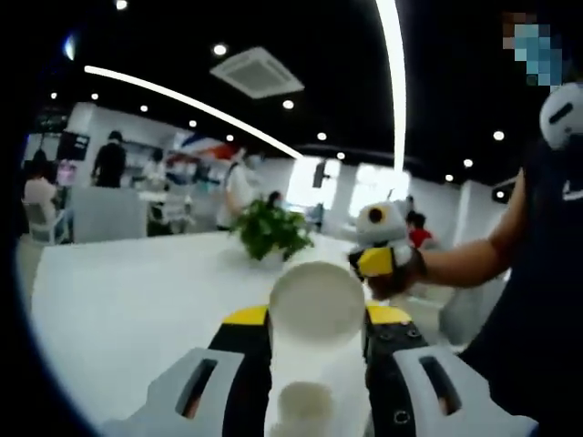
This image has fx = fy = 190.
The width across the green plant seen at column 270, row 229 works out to 29.0 cm.
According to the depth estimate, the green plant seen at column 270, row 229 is 77.5 cm from the camera.
